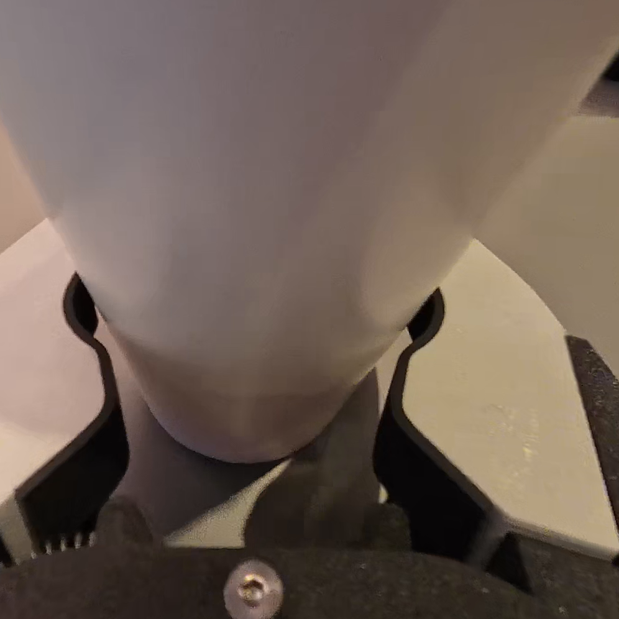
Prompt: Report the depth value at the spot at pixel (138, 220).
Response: 5.6cm

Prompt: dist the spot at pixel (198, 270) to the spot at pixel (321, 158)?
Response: 2.4cm

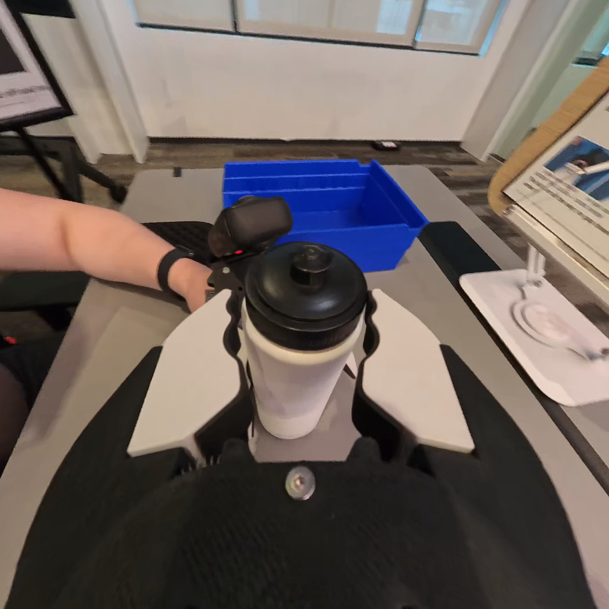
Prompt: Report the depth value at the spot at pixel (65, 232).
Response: 32.8cm

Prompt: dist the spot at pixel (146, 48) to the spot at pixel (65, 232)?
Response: 262.3cm

